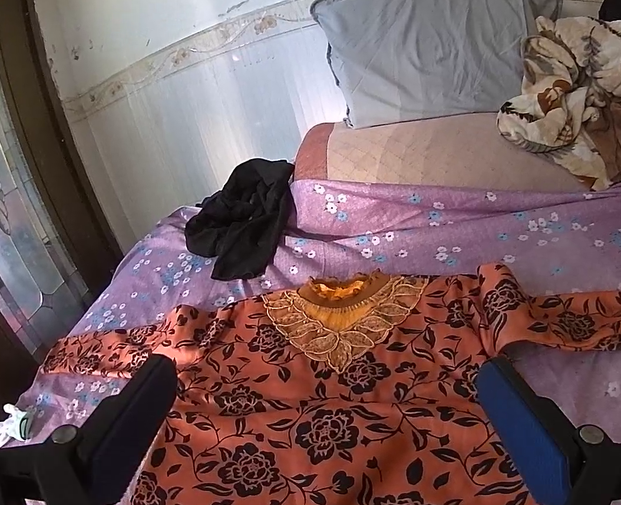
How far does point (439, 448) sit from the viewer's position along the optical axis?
0.346 m

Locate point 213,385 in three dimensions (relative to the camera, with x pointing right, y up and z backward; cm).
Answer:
(-14.8, -20.2, -51.4)

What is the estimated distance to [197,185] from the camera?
1250 mm

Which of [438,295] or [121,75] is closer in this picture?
[438,295]

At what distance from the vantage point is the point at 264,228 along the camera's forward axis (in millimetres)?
850

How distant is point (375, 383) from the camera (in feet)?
1.501

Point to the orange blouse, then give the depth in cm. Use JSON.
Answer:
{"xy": [319, 435], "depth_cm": 39.0}

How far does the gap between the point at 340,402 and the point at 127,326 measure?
52.8 cm

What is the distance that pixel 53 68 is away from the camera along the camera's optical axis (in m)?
0.995

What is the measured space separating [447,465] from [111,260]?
138.6cm

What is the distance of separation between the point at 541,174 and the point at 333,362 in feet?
2.008

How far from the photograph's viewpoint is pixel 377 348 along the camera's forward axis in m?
0.514

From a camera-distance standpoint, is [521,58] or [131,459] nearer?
[131,459]

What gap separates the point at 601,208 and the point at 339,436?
0.730m

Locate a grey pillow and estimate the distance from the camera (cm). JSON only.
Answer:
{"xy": [430, 52], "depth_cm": 77.9}

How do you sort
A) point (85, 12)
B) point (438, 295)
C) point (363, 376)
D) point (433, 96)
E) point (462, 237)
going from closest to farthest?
point (363, 376) → point (438, 295) → point (462, 237) → point (433, 96) → point (85, 12)

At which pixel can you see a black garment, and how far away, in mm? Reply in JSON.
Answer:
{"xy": [248, 223], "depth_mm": 835}

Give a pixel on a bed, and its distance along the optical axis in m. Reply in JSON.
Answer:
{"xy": [584, 241], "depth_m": 0.564}

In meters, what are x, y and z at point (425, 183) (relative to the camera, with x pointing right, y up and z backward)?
(0.253, 0.152, -0.762)

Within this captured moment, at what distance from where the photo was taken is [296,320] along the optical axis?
2.003 feet

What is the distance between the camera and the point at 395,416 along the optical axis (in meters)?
0.386
